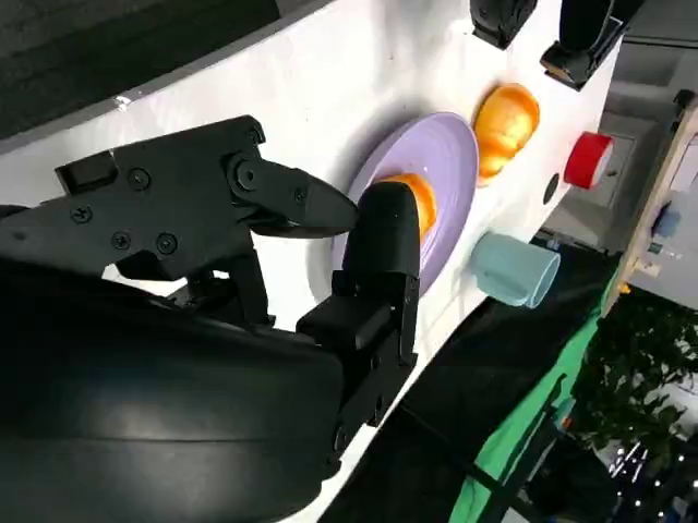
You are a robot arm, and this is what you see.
Prompt: What gripper opening do I need for the teal mug?
a) 13.0 in
b) 6.4 in
c) 4.5 in
d) 9.1 in
Response: c

Prompt: how far the teal mug seen at (513, 271) from the lavender plate seen at (442, 175)
a) 12.4 in
b) 8.1 in
Response: b

Prompt: Which is the closer of the two, the lavender plate or the teal mug?
a) the teal mug
b) the lavender plate
Response: b

